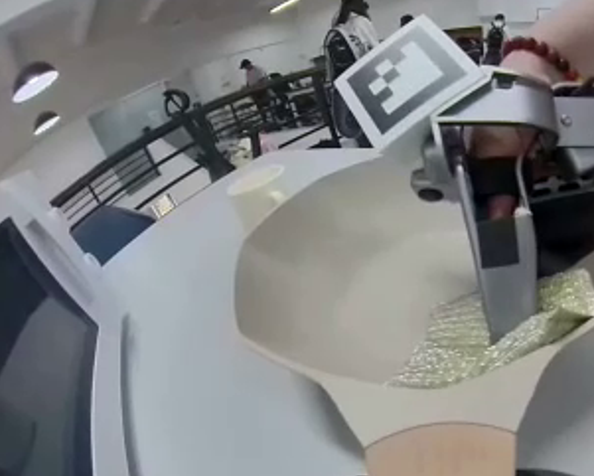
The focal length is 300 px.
[request] What is the depth value of the point at x=336, y=194?
[reply] 34.6 cm
[request] Distance of the point at x=360, y=218 relative to the point at x=387, y=277?
[reply] 8.0 cm
[request] In the actual world, the point at x=450, y=297 is how far from the point at x=336, y=194?
[reply] 17.1 cm
[request] What's the z-distance of the point at x=360, y=218 from the camera?
[reply] 34.6 cm
[request] Which has the larger depth value, the point at x=450, y=297 or the point at x=437, y=158?
[reply] The point at x=450, y=297
[request] How far into the scene is the point at x=387, y=277, counting from the camera?
[reply] 30.1 cm
[request] Estimate how far from the lens the point at x=502, y=170 is.
[reply] 12.3 cm
[request] Next, the distance between the point at x=437, y=158 and the point at x=502, y=170.
[reply] 3.4 cm
